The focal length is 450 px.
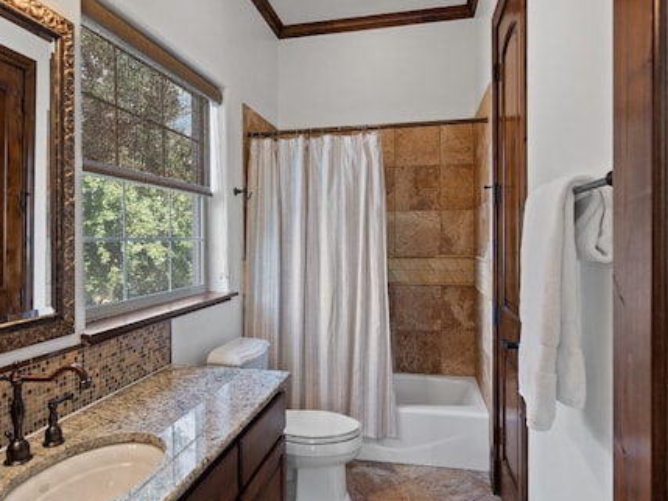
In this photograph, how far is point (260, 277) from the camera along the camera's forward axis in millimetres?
2705

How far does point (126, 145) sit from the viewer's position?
69.6 inches

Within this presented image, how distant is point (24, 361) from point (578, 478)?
149cm

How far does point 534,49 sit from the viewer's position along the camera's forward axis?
1.59m

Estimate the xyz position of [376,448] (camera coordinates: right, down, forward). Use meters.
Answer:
(0.24, 1.16, 2.68)

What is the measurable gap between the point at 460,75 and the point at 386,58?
520mm

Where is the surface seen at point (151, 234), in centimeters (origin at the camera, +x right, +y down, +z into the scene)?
(-82, -7, 198)

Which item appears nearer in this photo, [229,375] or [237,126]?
[229,375]

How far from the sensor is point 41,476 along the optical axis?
1.06m

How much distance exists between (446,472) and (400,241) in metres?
1.44

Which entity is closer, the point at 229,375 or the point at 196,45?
the point at 229,375

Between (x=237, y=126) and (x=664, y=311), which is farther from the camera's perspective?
(x=237, y=126)

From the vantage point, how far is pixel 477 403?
2805mm

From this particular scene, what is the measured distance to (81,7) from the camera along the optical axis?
1436 millimetres

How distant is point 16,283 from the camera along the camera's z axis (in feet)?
3.91

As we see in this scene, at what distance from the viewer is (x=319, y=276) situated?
2728 millimetres

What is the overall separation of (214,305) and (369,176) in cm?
116

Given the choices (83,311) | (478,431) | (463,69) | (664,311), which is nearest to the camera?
(664,311)

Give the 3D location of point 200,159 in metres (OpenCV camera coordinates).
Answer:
(-0.72, -0.49, 2.37)

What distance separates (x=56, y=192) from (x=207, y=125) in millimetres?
1228

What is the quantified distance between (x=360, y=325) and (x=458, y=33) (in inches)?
82.4

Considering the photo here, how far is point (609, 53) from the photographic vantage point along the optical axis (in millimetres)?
973

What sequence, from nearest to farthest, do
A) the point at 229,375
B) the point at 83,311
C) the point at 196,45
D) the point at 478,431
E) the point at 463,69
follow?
the point at 83,311, the point at 229,375, the point at 196,45, the point at 478,431, the point at 463,69
